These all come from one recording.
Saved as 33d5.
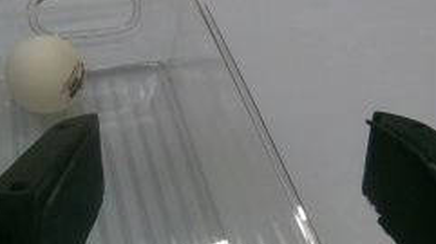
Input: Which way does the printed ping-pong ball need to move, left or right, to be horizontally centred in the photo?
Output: right
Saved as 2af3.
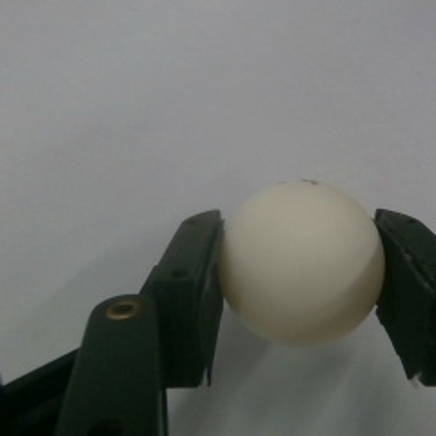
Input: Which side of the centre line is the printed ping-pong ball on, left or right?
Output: right
